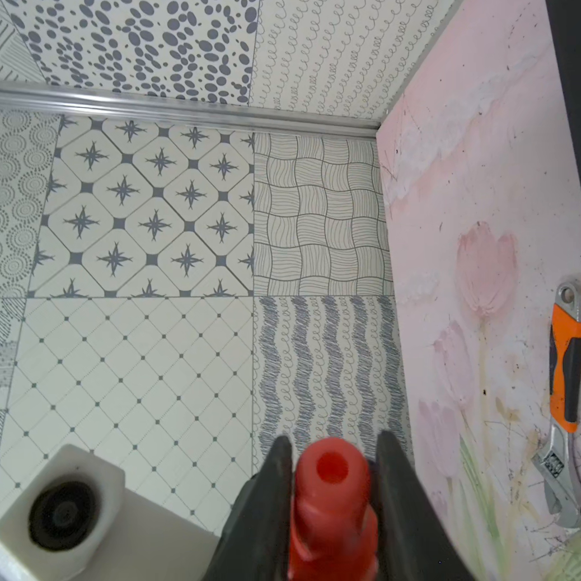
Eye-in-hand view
Input: Figure out the distance from the fingertips to the handle located at (331,471).
Output: 0.9 cm.
